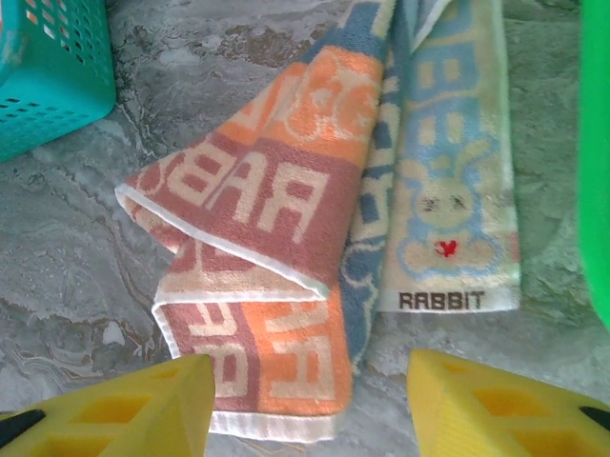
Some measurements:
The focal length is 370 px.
Question: Please report the distance between the lens and the lettered towel seen at [277, 239].
Answer: 20.3 cm

Question: Could you estimate how far the pale blue rabbit towel seen at [448, 190] is from the camera?
Answer: 21.4 cm

Question: Tell me if point [49, 153] is farther away than point [554, 332]. Write 1 for yes and 0 for no.
Answer: 1

Question: Along the viewing direction, how far away is point [512, 320]?
Answer: 19.7 cm

Question: What's the z-distance of point [9, 277] from the camera?
Answer: 32.6 cm

Question: What's the z-distance of point [572, 384] from the camera?
Answer: 18.5 cm

Question: So how far away from us is point [363, 349] in this picture?
Answer: 20.7 cm

Question: Please verify whether the lens is less than 50 cm from point [252, 164]. Write 1 for yes and 0 for no.
Answer: 1

